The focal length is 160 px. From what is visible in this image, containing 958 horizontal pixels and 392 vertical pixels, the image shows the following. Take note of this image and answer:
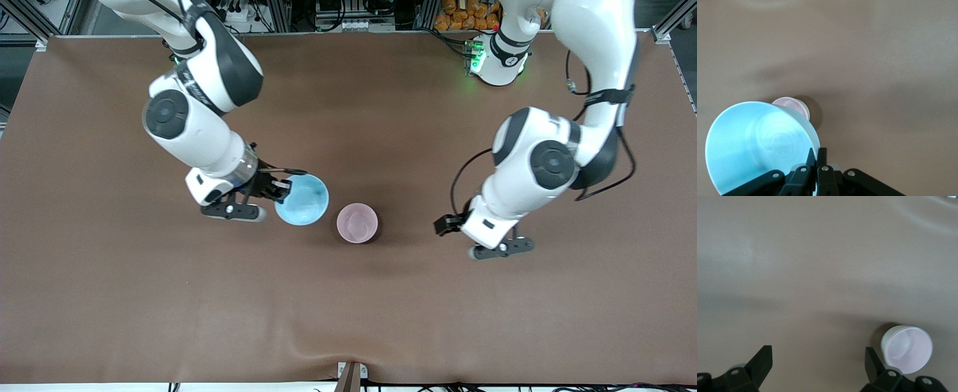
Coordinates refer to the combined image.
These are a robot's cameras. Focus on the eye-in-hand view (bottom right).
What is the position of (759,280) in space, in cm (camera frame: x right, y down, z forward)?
(-16.1, -3.6, 36.7)

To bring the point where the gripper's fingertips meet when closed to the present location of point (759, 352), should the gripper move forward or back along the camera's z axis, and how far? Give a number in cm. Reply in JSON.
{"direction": "back", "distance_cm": 3.2}

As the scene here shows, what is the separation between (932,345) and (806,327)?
0.349 m

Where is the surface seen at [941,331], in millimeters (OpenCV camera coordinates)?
(309, 98, 431)

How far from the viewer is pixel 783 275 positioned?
0.371 meters

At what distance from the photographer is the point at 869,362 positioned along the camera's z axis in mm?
134

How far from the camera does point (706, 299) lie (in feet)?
1.180

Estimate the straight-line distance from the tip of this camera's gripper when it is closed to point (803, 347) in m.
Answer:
0.248

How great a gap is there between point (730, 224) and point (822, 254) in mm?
213

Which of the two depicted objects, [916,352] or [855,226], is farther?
[916,352]

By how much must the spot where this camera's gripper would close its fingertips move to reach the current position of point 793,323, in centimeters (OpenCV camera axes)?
(-7.7, 0.6, 22.3)

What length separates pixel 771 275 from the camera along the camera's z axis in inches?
14.49

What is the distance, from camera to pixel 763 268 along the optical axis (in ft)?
1.195

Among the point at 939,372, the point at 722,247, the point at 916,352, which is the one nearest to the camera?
the point at 722,247

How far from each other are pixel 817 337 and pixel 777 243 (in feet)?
0.804

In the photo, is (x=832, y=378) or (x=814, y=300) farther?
(x=832, y=378)

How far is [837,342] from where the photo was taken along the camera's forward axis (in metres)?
0.405

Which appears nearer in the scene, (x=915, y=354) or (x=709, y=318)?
(x=709, y=318)

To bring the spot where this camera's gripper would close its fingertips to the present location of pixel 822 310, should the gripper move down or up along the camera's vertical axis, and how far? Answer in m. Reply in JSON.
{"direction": "up", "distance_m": 0.027}

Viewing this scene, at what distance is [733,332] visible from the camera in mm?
375

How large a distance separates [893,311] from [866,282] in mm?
107

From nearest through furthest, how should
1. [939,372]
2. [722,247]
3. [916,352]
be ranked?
1. [722,247]
2. [916,352]
3. [939,372]

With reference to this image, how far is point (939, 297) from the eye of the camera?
0.419 metres

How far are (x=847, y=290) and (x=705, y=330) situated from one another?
35.0 centimetres

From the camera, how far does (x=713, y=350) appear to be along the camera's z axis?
37.6cm

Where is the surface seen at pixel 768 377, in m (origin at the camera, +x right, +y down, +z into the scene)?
(-0.153, 0.208, 0.398)
